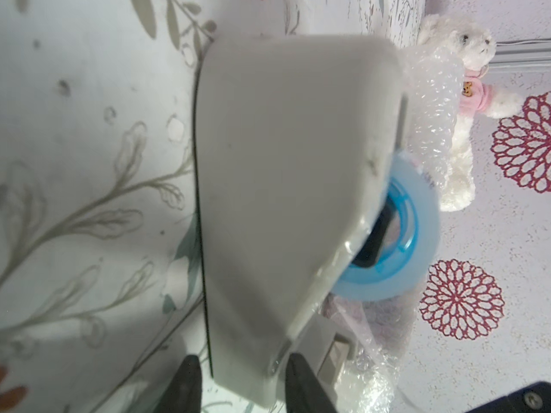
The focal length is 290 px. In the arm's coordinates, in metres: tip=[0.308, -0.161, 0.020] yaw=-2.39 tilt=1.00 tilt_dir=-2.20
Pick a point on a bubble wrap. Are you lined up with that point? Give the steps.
Bubble wrap: at (433, 66)
Spot straight below the gripper: (216, 350)
Error right in the image: about 0.219 m
Error up in the image: about 0.105 m
Image right, in the arm's axes = (cos(yaw), sin(yaw)) = (cos(-2.39), sin(-2.39)) = (-0.731, -0.683)
Image up, in the arm's axes = (-sin(yaw), cos(yaw)) = (0.683, -0.731)
Move = error right * image right + error up * image up = 0.219 * (-0.731, -0.683) + 0.105 * (0.683, -0.731) = (-0.088, -0.226) m
New position = tip + move = (0.308, -0.161) + (-0.088, -0.226) = (0.220, -0.387) m
Length of the move = sqrt((-0.088)^2 + (-0.226)^2) = 0.243 m
Lined up (within 0.02 m)? 0.243 >= 0.02, so no
